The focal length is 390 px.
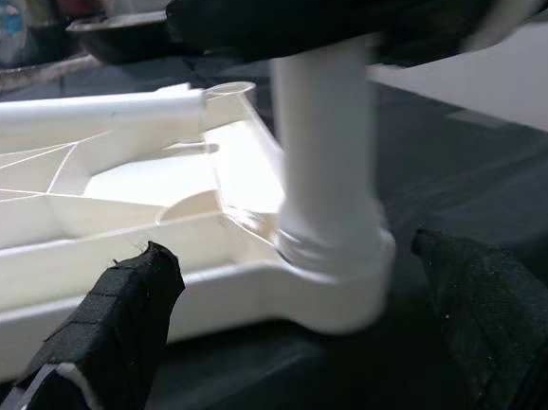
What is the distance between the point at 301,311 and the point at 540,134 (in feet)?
1.163

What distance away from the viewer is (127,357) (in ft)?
0.234

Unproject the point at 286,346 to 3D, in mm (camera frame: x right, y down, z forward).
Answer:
(6, 67, 182)

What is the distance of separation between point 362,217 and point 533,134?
340 mm

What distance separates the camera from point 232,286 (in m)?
0.175

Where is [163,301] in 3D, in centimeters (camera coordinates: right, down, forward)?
(-2.6, 2.3, 9.0)

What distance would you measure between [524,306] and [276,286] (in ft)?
0.398

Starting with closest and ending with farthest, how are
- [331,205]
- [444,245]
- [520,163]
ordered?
[444,245], [331,205], [520,163]

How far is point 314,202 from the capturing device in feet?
0.479

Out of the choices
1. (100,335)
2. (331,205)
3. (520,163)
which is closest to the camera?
(100,335)

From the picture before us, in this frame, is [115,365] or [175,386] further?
[175,386]

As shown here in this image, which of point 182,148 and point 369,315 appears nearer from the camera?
point 369,315

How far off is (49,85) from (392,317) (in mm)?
785

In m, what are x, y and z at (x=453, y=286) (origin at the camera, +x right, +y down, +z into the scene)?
(0.041, 0.019, 0.087)

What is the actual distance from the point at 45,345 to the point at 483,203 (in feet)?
0.948

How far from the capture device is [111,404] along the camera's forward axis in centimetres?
6.5

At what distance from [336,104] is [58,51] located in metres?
0.920

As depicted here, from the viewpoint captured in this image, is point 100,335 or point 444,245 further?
point 444,245

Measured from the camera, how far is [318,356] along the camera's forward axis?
0.583 ft

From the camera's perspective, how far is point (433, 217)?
265 millimetres

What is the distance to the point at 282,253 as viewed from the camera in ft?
0.558

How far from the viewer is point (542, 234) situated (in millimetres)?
242

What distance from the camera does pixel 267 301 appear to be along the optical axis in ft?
0.604
